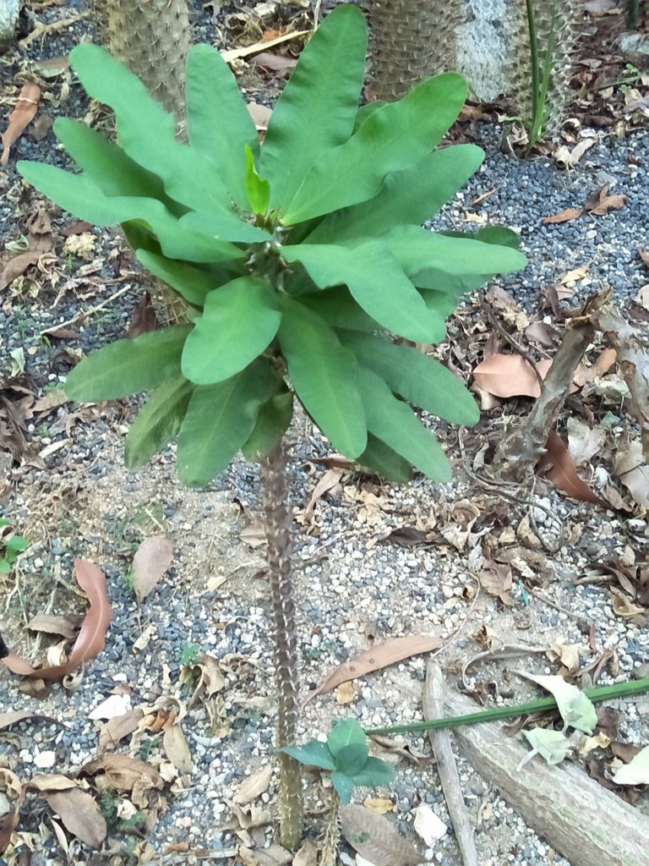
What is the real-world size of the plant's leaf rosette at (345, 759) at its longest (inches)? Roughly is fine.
4 inches

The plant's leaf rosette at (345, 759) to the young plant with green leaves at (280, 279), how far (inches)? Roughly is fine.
17 inches

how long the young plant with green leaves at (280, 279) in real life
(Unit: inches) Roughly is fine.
20 inches

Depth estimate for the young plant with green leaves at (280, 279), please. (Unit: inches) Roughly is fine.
30 inches

